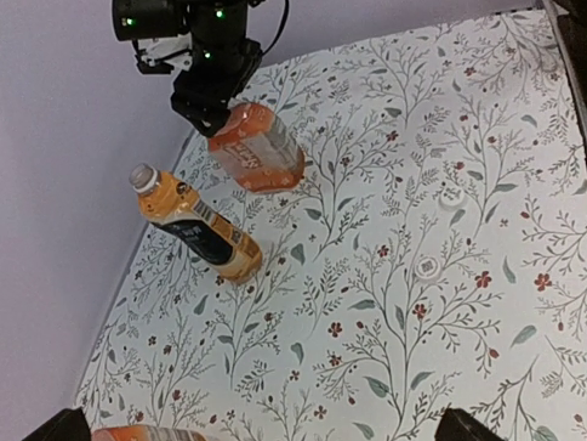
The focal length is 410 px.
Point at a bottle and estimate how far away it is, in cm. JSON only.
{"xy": [176, 209], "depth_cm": 43.5}
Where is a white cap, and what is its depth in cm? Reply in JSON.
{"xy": [144, 177], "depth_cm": 41.9}
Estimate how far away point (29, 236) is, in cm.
60.1
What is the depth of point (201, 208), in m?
0.451
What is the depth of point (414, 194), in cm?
47.6
